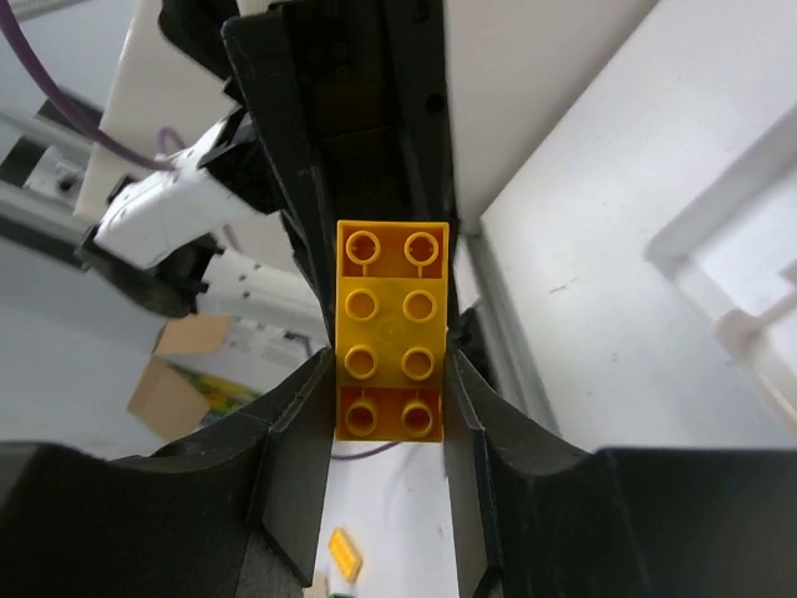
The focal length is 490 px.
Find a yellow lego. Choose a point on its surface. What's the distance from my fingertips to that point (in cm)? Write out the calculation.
Where the fingertips would meet: pixel (390, 358), depth ≈ 14.9 cm
Yellow lego: pixel (391, 262), depth ≈ 13.8 cm
Ahead = object depth - fingertip depth = 13.8 - 14.9 = -1.1 cm
Right of the fingertips ≈ 0.1 cm
Down from the fingertips ≈ -2.8 cm
Straight-line distance = √(ahead² + right² + down²) = √((-1.1)² + 0.1² + (-2.8)²) = 3.0 cm
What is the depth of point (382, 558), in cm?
62.8
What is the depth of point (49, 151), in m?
0.920
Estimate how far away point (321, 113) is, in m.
0.201
